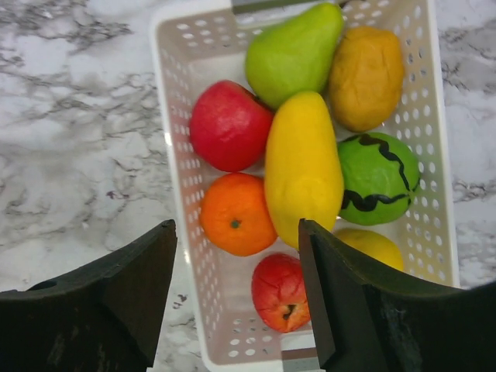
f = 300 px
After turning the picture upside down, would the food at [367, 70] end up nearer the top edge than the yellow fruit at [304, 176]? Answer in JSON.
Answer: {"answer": "no"}
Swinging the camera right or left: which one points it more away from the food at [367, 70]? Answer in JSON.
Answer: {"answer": "left"}
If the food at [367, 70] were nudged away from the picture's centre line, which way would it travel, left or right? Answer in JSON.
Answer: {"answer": "right"}
